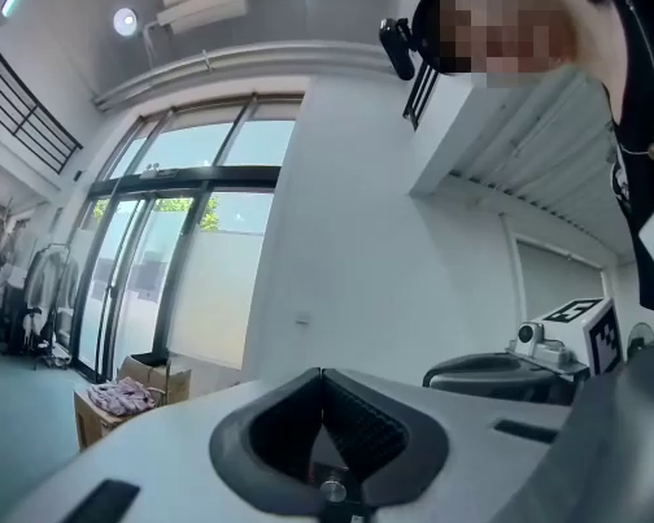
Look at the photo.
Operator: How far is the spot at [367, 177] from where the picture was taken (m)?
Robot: Maybe 1.68 metres.
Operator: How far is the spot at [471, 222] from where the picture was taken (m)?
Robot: Maybe 1.60 metres.
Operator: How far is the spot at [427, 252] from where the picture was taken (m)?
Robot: Maybe 1.48 metres.
